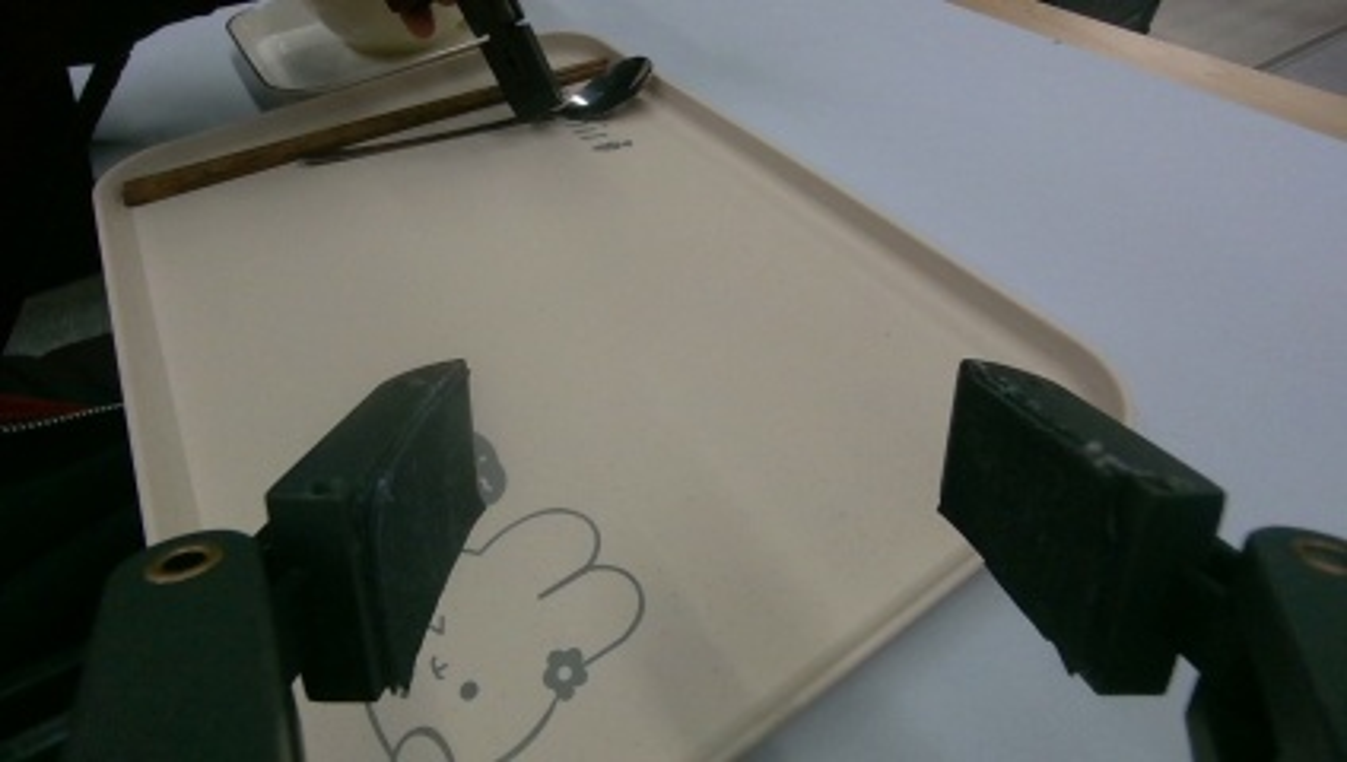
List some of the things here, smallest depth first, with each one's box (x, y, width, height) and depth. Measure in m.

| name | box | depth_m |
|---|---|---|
| beige tray | [98, 60, 1027, 702] | 0.233 |
| small rectangular tray | [229, 0, 244, 95] | 0.437 |

